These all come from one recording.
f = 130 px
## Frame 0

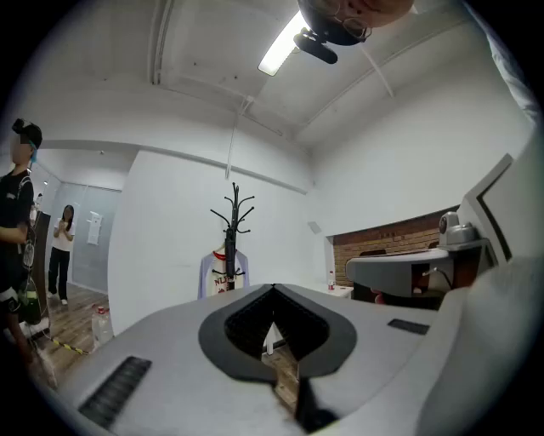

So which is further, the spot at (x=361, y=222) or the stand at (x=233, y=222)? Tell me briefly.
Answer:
The spot at (x=361, y=222) is the more distant one.
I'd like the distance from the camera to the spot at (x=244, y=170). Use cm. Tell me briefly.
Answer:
I'd say 154 cm.
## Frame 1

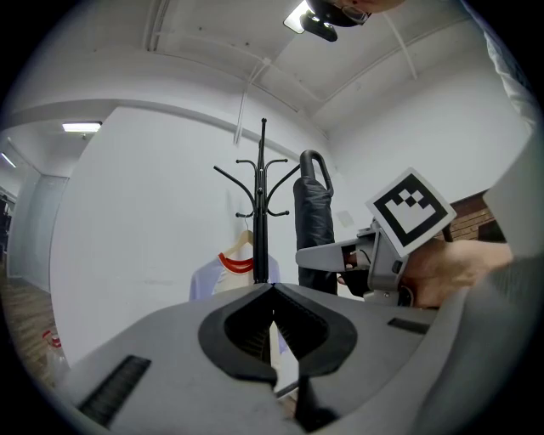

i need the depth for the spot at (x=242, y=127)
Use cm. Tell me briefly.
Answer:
The depth is 94 cm.
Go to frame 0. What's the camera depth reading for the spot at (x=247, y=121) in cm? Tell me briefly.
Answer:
That's 178 cm.
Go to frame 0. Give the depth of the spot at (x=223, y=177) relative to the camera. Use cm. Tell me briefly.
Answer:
141 cm.
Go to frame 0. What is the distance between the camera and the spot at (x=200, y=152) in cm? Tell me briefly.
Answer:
128 cm from the camera.
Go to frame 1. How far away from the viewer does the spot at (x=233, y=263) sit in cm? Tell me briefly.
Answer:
I'd say 43 cm.
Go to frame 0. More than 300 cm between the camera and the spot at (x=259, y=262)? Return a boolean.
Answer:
False
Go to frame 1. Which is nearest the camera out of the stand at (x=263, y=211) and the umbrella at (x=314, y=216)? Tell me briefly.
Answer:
The umbrella is nearer the lens.
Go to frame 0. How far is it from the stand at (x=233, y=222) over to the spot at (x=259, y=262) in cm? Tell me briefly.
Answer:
~62 cm
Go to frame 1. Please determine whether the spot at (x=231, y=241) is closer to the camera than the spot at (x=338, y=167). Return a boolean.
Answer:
True
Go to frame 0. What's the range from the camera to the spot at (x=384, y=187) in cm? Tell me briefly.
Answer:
Depth: 124 cm.
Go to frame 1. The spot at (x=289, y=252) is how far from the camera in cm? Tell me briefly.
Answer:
92 cm.
